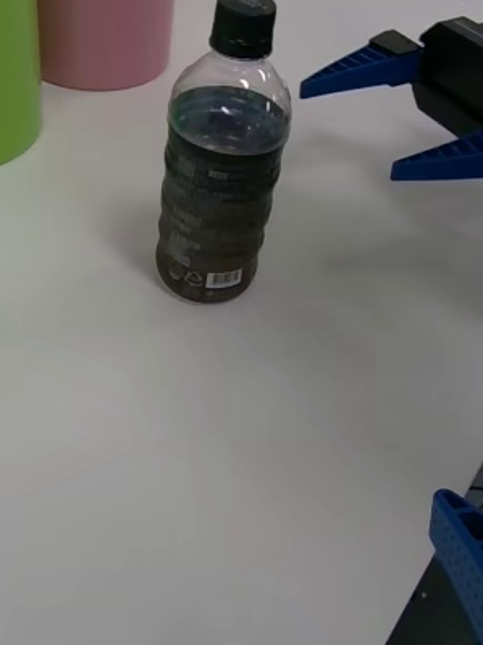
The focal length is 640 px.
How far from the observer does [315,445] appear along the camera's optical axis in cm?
34.6

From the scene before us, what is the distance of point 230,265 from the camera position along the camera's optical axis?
39.3 centimetres

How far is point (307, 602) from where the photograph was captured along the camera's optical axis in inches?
11.17

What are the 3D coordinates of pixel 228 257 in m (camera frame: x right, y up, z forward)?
(-0.008, 0.039, 0.387)

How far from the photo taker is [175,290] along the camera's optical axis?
412 millimetres

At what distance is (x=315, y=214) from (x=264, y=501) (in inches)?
10.00

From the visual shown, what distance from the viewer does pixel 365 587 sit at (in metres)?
0.291

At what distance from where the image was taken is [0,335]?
37.3 centimetres

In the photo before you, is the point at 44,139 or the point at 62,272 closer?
the point at 62,272

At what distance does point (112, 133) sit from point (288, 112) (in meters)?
0.235

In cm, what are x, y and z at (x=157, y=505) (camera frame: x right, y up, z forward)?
(-4.2, -9.1, 31.2)

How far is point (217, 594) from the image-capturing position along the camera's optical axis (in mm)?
283

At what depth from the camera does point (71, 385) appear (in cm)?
35.6

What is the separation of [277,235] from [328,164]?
11.3 centimetres

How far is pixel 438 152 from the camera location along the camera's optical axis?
1.293ft

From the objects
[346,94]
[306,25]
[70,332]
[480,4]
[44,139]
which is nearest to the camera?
[70,332]

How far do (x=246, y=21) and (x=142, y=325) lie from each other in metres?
0.183

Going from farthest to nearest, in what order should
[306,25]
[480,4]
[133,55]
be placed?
[480,4] > [306,25] > [133,55]

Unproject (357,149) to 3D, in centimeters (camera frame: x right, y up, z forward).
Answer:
(10.1, 15.2, 56.8)

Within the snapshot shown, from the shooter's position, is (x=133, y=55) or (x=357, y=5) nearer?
(x=133, y=55)

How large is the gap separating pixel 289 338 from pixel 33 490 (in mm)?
179

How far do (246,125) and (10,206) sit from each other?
0.210m
